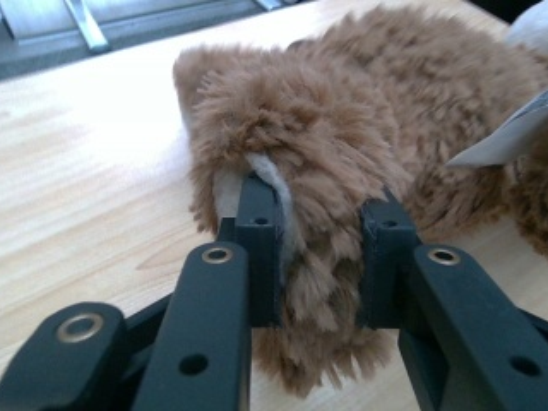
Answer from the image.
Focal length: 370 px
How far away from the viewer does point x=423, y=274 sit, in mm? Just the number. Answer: 67
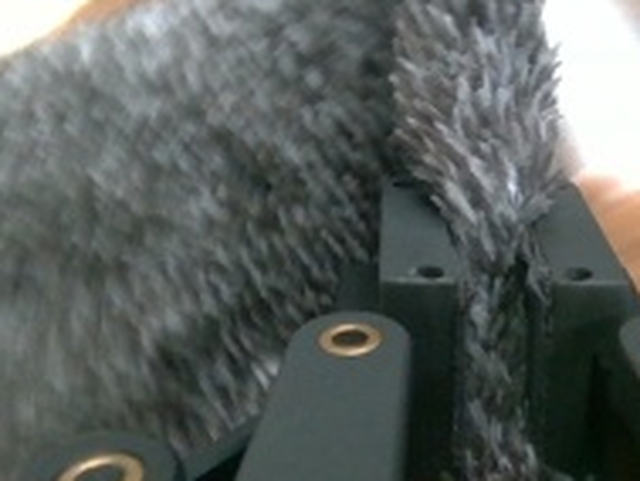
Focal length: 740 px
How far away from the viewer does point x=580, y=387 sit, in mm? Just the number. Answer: 82
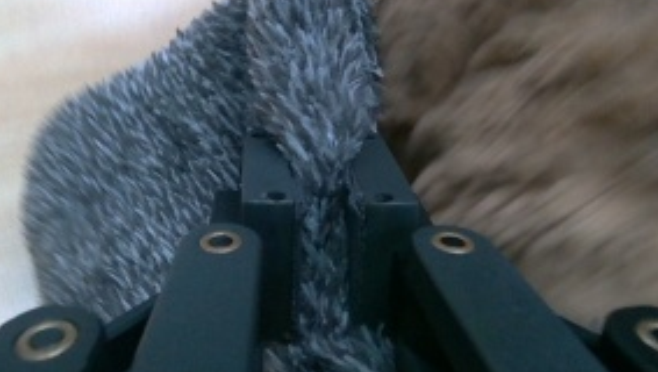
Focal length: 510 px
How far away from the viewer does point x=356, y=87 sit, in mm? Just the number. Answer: 103
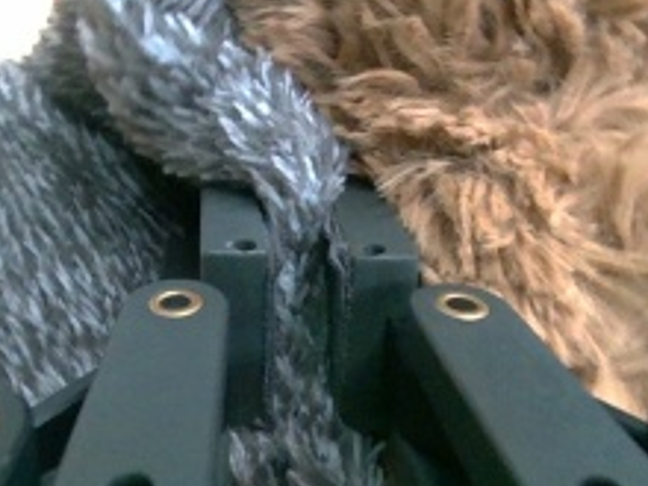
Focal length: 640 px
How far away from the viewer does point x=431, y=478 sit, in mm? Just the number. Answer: 74
